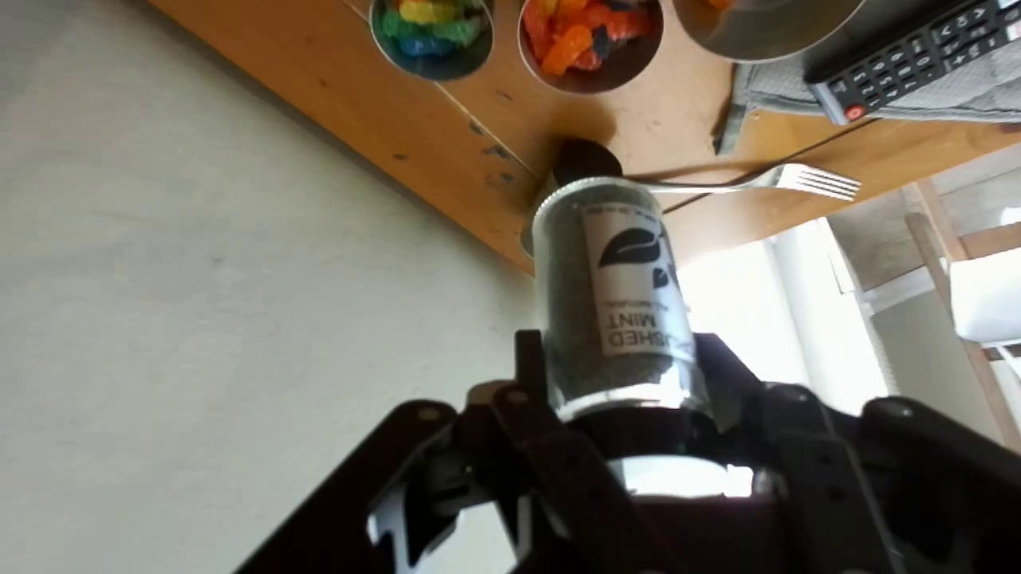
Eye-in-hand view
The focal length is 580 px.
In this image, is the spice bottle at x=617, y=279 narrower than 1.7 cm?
No
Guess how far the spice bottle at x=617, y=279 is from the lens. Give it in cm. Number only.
14.8
